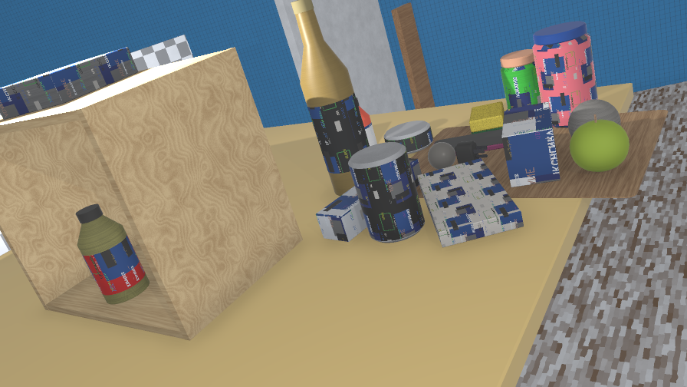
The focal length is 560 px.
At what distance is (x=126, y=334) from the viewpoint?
0.688m

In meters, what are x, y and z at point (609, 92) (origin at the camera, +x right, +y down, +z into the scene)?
(0.467, -0.177, 0.987)

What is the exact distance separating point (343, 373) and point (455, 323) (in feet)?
0.371

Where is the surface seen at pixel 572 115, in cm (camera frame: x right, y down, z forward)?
(31.6, -10.7, 77.8)

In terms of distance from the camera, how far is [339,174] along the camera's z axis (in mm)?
884

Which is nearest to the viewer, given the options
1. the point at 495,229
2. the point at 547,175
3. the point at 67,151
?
the point at 495,229

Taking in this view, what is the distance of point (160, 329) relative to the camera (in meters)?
0.660

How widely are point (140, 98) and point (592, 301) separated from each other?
5.330 feet

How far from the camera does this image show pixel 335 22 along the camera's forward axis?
259.7 centimetres

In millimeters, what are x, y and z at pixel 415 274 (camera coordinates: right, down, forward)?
(80, 90, 624)

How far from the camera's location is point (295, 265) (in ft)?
2.388

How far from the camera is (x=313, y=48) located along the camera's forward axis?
826 mm

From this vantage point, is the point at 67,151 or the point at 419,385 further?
the point at 67,151

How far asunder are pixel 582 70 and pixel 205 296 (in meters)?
0.630

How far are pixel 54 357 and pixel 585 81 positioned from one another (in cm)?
82.4

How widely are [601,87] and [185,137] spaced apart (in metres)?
0.766

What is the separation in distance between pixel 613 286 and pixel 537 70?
1204 mm

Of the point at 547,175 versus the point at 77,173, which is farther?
the point at 77,173

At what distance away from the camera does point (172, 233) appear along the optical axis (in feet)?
2.023

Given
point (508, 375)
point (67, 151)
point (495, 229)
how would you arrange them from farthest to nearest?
point (67, 151) > point (495, 229) > point (508, 375)

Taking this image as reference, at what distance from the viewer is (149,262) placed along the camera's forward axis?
0.601m

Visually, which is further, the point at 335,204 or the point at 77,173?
the point at 77,173

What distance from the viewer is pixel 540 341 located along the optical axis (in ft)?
5.547
